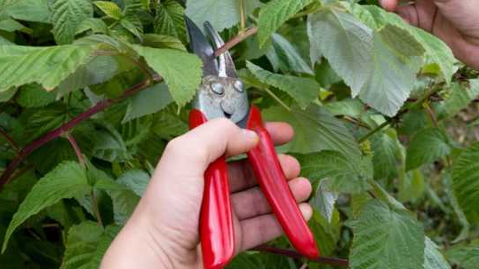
The actual length of the pruning shears at [261, 156] is close to 7 inches.
A gripper closing on the pruning shears at [261, 156] needs an opening of about 2 inches.
